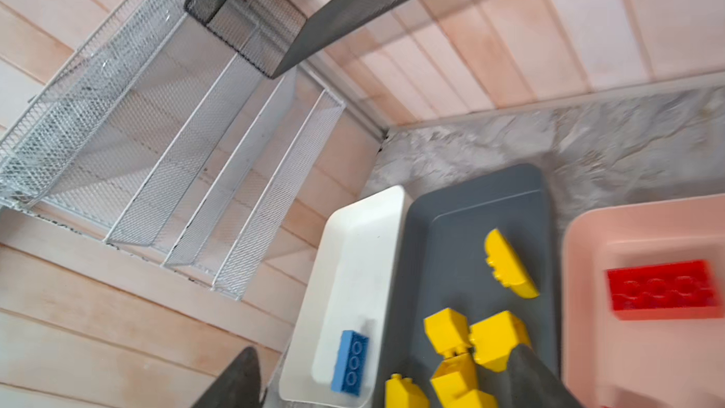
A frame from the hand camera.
Q: How far must the jaws travel forward to reach the level of the blue lego located at (346, 383)?
A: 200 mm
Q: left/right + up/down from the tool axis to the blue lego located at (346, 383)
A: 40 mm left, 315 mm down
Q: To get my fingers lined up with the yellow lego located at (502, 259), which way and how far do I move sideways?
A: 119 mm right
Q: Tell me whether the pink tray located at (717, 363) is left or right of the end effector.
A: right
Q: Determine if the end effector, advanced 300 mm along its pointing direction, would still be short of the yellow lego located at (502, 259). Write 1 for yes and 0 for no.
A: 0
Q: If I'm looking through this camera, how far away is the pink tray located at (717, 363)?
A: 226 mm
